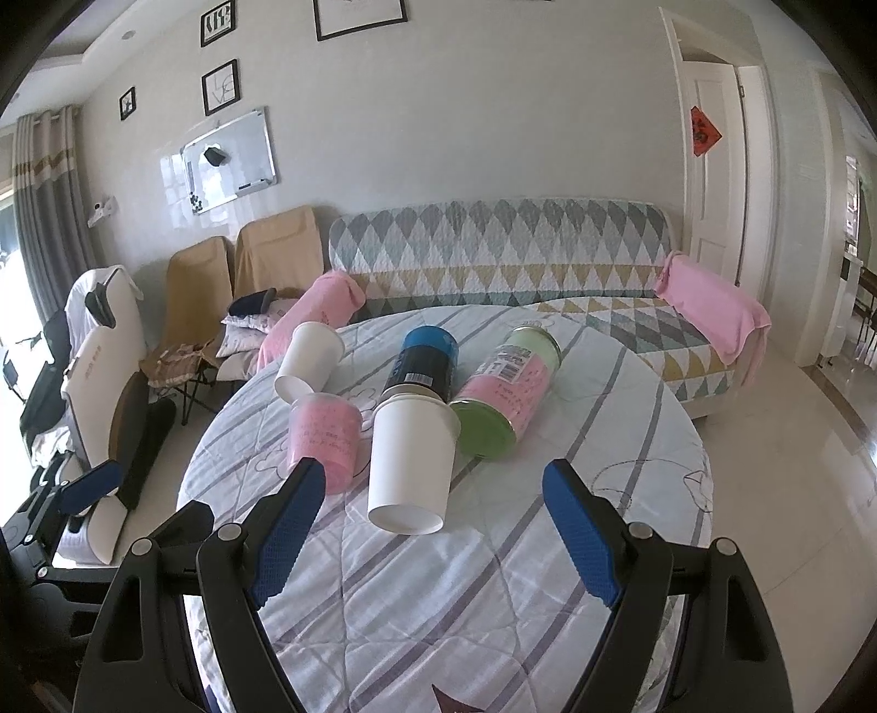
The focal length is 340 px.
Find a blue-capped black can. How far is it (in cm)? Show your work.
Location: (425, 360)
Edge pixels: (397, 355), (454, 369)
Apparent size = sqrt((454 - 397)^2 + (369 - 355)^2) = 59 px
Actual size ≈ 5.7 cm
Depth = focal length * actual size / apparent size = 340 * 5.7 / 59 = 32.8 cm
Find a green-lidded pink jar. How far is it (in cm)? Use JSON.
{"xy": [510, 395], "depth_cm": 25.8}
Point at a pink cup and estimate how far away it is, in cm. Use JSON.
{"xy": [324, 436], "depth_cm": 25.2}
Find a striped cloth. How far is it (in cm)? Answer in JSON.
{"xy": [439, 604], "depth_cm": 17.7}
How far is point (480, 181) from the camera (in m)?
1.31
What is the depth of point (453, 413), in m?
0.26
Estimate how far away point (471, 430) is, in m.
0.26
